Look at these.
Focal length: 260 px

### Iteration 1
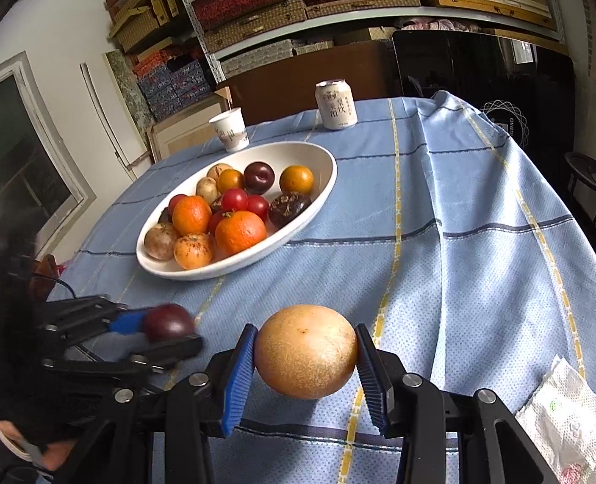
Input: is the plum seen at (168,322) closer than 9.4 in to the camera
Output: yes
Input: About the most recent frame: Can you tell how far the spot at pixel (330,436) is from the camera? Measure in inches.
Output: 4.3
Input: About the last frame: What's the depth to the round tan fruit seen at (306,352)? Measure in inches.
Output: 3.8

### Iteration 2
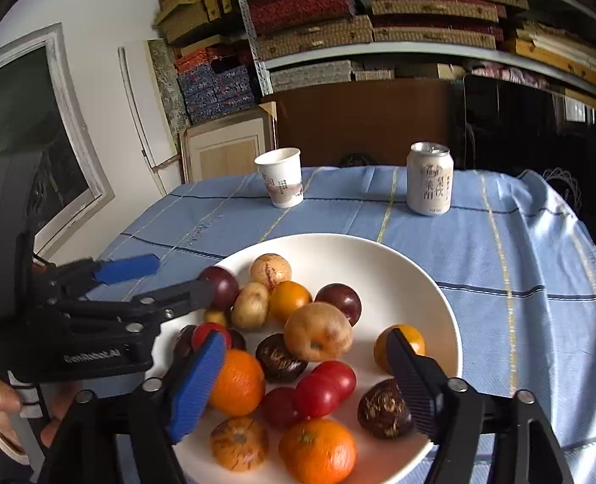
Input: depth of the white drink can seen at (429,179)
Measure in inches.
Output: 11.7
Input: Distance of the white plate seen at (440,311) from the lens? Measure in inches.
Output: 6.9
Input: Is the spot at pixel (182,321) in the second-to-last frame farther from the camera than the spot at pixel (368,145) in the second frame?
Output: no
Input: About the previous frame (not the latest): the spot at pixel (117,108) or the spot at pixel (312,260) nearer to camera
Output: spot at pixel (312,260)
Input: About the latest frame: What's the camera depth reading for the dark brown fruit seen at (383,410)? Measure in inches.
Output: 5.1
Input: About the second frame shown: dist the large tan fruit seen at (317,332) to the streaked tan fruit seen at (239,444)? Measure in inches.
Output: 3.6
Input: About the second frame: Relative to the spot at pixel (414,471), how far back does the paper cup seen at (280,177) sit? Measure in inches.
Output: 11.2
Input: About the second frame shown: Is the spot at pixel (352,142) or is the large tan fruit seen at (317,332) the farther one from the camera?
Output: spot at pixel (352,142)
